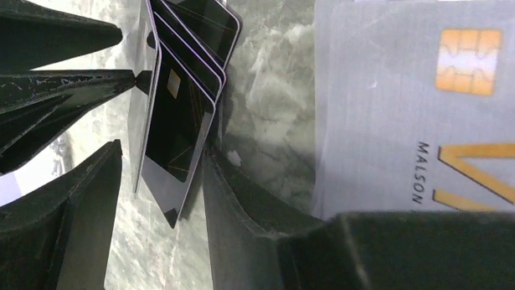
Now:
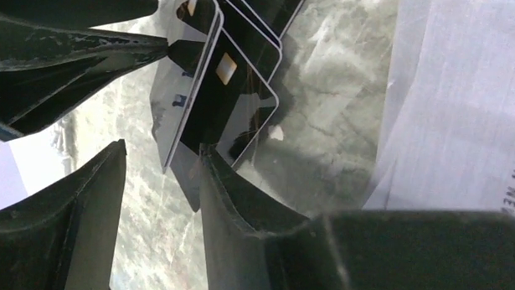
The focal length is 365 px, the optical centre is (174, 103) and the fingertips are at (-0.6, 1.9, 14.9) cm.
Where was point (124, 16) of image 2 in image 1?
[88, 50]
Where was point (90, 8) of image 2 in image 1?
[54, 46]
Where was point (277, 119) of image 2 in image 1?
[233, 145]
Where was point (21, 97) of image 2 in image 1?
out of view
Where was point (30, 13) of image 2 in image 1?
out of view
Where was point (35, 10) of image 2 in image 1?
[0, 53]
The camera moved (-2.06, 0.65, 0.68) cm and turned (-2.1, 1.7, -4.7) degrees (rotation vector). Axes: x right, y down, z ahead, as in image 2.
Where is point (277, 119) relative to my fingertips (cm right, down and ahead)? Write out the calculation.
Match in image 1: (233, 145)
Lens distortion: small
With the camera's turn undone = (233, 145) rotated by (2.1, -1.7, 4.7) degrees = (219, 136)
Disparity in x = 219 − 277 = -58 px
Pixels from centre = 219 − 174 = 45 px
Depth = (focal length × move right − pixels from centre × move ahead) ÷ disparity = (365 × (-2.06) − 45 × 0.68) ÷ (-58) = (-751.9 − 30.6) ÷ (-58) = -782.5 ÷ (-58) = 13.5 cm
Right of the camera = (x − centre x) × depth ÷ focal length = (277 − 174) × 13.5 ÷ 365 = 3.8 cm
Down from the camera = (y − centre y) × depth ÷ focal length = (119 − 103) × 13.5 ÷ 365 = 0.6 cm
Offset = (right, down, depth) − fingertips = (3.8, 0.6, 13.5) − (-0.6, 1.9, 14.9) = (4.4, -1.3, -1.4) cm
Between the fingers? no
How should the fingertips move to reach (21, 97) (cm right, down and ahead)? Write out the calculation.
Match in image 1: out of view, so can't triangulate
Estimated depth ≈ 14.8 cm
Right of the camera = (x − centre x) × depth ÷ focal length = (21 − 174) × 14.8 ÷ 365 = -6.2 cm
Down from the camera = (y − centre y) × depth ÷ focal length = (97 − 103) × 14.8 ÷ 365 = -0.2 cm
Offset = (right, down, depth) − fingertips = (-6.2, -0.2, 14.8) − (-0.6, 1.9, 14.9) = (-5.6, -2.1, -0.1) cm
Between the fingers? no
